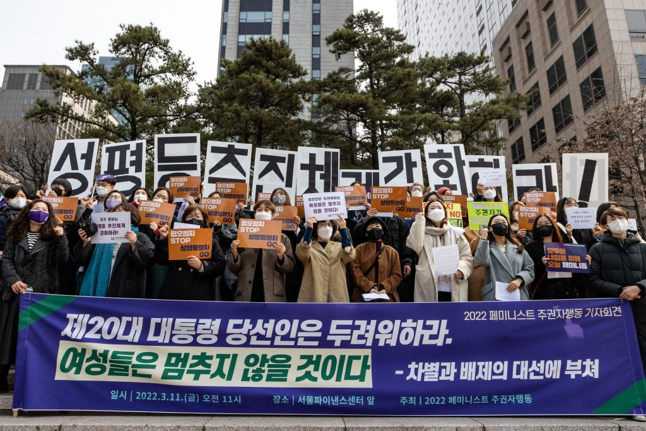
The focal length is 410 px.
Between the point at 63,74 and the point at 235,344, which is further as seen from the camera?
the point at 63,74

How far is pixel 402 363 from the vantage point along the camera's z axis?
3938 mm

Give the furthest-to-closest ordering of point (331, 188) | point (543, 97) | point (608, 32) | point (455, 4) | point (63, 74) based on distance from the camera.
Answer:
point (455, 4) > point (543, 97) > point (608, 32) > point (63, 74) > point (331, 188)

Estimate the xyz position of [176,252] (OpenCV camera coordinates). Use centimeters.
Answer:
(-162, 41, 455)

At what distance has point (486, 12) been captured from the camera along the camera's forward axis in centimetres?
4484

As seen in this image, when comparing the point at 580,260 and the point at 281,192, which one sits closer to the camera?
the point at 580,260

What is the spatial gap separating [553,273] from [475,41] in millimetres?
49852

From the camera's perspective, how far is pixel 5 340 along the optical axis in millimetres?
4117

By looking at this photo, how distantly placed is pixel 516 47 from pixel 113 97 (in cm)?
3417

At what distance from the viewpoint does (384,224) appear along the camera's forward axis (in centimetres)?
552

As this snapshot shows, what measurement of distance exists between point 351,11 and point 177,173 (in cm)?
4266

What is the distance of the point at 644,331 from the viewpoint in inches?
161

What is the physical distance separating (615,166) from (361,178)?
34.8 feet

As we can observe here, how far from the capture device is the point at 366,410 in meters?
3.81

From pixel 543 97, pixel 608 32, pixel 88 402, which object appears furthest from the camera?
pixel 543 97

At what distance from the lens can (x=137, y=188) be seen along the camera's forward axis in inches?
275

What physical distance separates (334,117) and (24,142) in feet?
50.8

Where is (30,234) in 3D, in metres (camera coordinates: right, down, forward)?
(-3.22, 0.21, 4.54)

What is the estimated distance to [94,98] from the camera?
1522 cm

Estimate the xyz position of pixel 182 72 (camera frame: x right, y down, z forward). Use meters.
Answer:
(-5.94, -6.06, 17.47)

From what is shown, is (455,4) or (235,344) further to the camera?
(455,4)

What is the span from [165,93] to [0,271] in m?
12.9

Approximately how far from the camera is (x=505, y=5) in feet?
130
